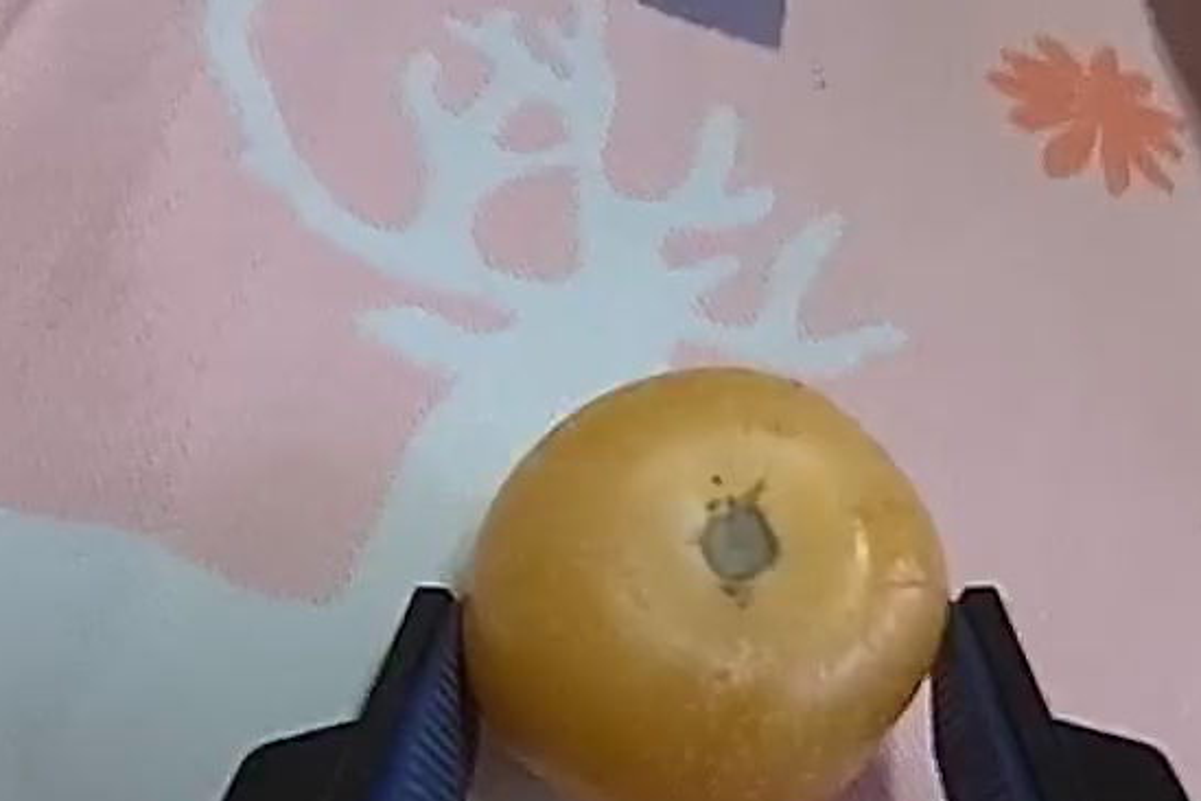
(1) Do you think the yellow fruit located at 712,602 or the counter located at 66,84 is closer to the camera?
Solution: From the camera's viewpoint, the closer of the yellow fruit located at 712,602 and the counter located at 66,84 is the yellow fruit.
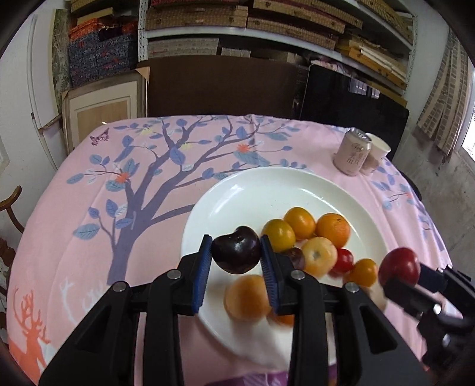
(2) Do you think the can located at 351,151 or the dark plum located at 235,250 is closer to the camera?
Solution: From the camera's viewpoint, the closer of the can located at 351,151 and the dark plum located at 235,250 is the dark plum.
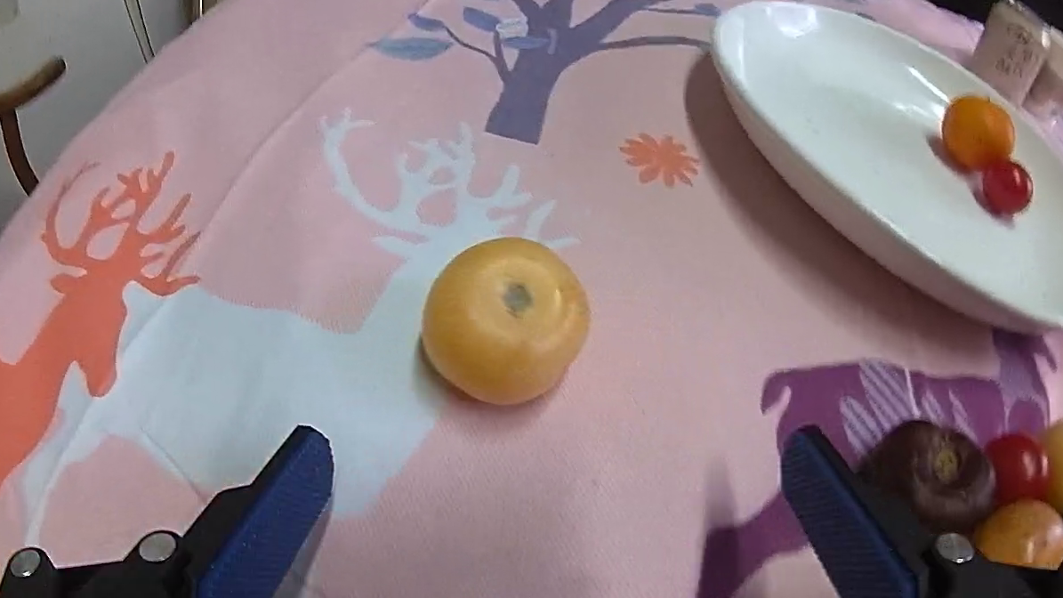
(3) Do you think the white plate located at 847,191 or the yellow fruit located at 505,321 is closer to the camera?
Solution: From the camera's viewpoint, the closer of the white plate located at 847,191 and the yellow fruit located at 505,321 is the yellow fruit.
